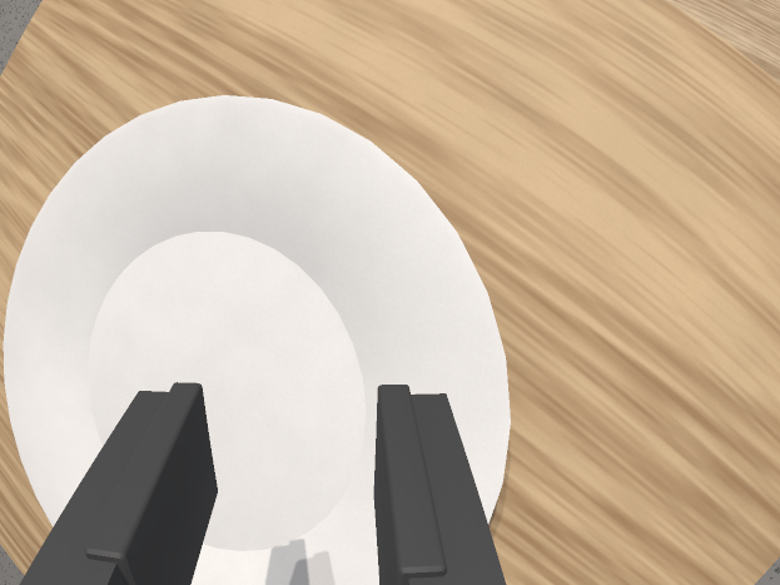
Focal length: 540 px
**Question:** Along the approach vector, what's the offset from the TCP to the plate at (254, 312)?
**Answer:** 73 millimetres

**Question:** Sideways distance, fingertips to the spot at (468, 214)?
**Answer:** right 46 millimetres

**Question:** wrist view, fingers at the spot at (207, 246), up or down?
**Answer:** up

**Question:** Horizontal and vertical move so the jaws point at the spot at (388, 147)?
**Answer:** right 23 millimetres / up 49 millimetres

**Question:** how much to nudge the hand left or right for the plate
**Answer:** left 18 millimetres

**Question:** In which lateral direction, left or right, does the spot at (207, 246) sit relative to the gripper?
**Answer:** left

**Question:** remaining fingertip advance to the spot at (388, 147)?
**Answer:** 79 millimetres

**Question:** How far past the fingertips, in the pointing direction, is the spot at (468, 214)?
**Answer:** 65 millimetres

